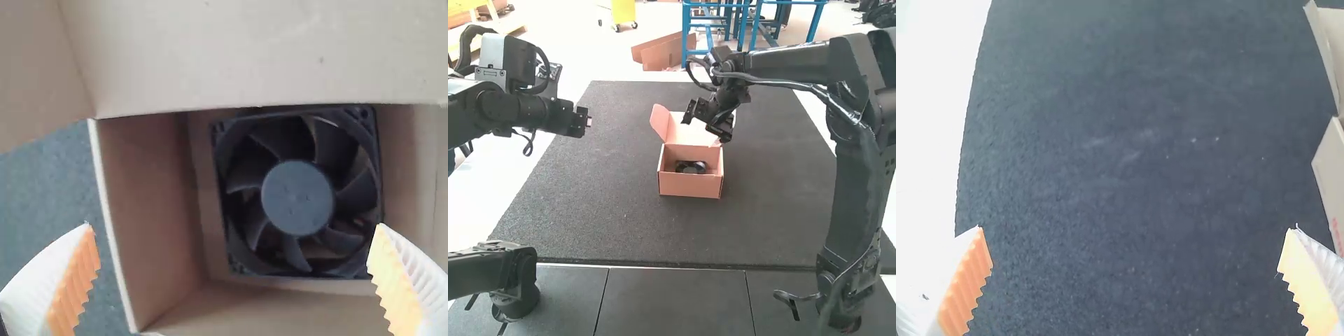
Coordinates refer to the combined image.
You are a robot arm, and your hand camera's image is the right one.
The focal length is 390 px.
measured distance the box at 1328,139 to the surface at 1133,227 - 0.217 meters
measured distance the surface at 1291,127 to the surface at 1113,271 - 0.259 meters
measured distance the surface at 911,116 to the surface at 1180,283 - 0.474 meters
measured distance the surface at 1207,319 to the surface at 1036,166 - 0.249 meters
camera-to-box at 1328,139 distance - 0.340 meters
